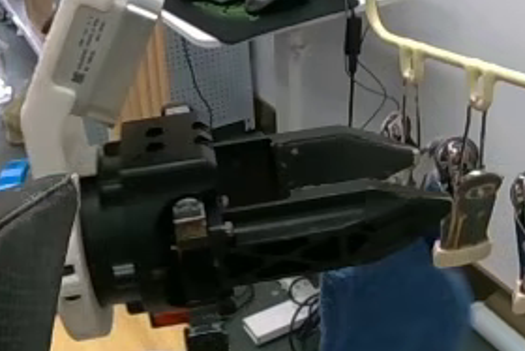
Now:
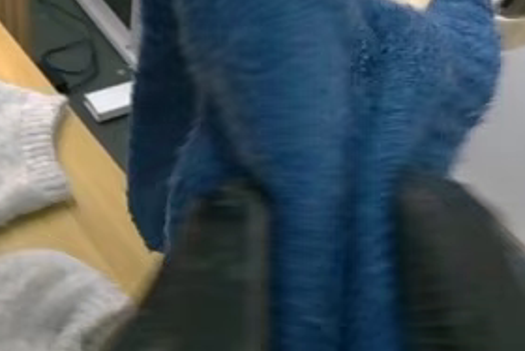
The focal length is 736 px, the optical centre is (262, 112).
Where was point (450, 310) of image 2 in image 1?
on the gripper
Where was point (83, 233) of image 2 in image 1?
out of view
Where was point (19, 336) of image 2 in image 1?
out of view
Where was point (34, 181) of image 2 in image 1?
out of view
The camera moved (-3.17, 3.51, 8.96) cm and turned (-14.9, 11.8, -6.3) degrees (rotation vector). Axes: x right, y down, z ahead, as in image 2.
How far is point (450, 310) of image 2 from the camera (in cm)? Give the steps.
Match in image 1: it moves with the camera, so can't triangulate
Estimated depth ≈ 7.3 cm
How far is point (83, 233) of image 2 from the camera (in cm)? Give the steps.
Match in image 1: out of view, so can't triangulate
Estimated depth ≈ 34.6 cm
